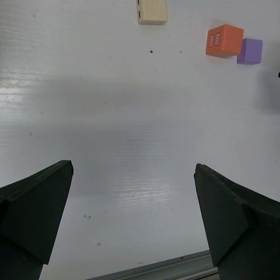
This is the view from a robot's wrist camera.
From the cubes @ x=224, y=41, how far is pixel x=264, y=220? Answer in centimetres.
24.6 centimetres

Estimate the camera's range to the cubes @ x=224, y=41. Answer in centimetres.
26.1 centimetres

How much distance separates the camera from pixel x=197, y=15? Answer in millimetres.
275 millimetres

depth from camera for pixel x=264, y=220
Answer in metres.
0.066 metres

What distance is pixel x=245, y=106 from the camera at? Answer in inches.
12.9 inches

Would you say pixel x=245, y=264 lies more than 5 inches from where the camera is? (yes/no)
No

